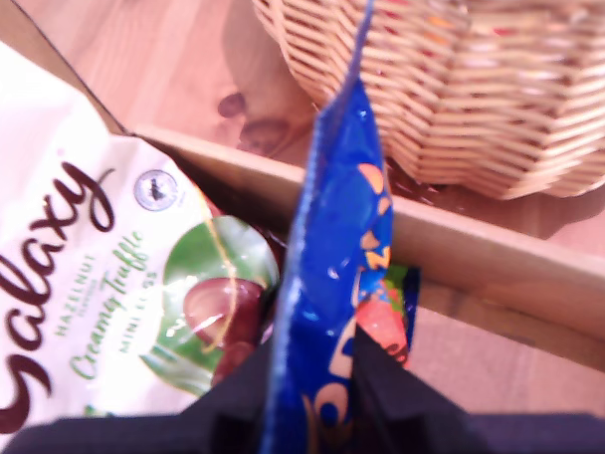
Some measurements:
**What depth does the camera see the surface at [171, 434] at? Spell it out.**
five centimetres

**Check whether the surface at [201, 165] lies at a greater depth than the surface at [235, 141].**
no

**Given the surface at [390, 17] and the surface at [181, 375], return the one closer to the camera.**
the surface at [390, 17]

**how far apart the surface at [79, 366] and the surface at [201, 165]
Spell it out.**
eight centimetres

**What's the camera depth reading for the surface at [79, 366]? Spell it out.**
fourteen centimetres

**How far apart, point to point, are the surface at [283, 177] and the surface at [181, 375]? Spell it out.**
seven centimetres

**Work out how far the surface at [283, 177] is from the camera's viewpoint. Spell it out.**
fifteen centimetres

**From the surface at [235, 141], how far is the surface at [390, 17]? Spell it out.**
thirteen centimetres

